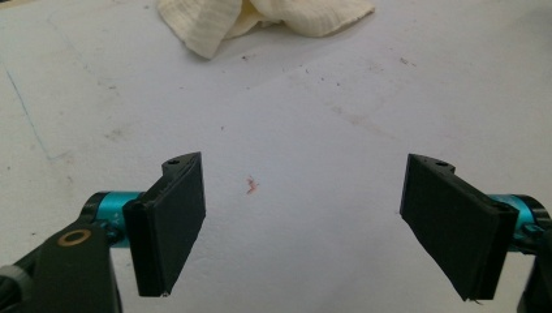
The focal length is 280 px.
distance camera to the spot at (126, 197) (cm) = 7.9
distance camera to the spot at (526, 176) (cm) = 18.2
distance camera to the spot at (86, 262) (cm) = 5.4
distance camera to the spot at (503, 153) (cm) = 19.4
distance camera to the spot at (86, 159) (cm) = 18.2
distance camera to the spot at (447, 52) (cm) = 28.0
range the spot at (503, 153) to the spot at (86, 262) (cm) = 24.2
